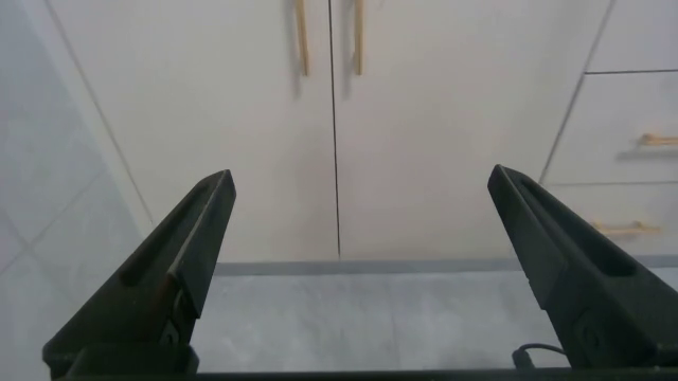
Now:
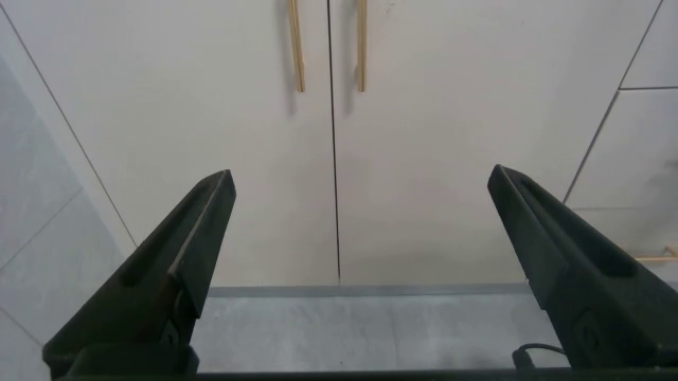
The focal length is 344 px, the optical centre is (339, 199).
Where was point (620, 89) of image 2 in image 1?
[586, 73]
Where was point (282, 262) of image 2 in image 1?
[287, 240]
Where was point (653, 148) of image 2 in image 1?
[619, 128]
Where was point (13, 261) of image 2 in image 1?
[50, 228]
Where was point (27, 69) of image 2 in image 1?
[64, 59]
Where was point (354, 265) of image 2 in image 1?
[353, 241]
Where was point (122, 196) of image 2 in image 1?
[142, 176]
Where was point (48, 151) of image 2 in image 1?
[78, 133]
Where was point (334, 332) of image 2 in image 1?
[335, 307]
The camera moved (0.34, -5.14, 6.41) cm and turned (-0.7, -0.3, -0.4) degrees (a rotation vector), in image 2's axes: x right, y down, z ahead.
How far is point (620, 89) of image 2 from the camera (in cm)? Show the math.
In image 1: (586, 73)
Lens distortion: too large to triangulate
Depth: about 49.3 cm
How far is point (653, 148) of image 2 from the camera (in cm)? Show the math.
In image 1: (619, 128)
Lens distortion: too large to triangulate
Depth: about 55.9 cm
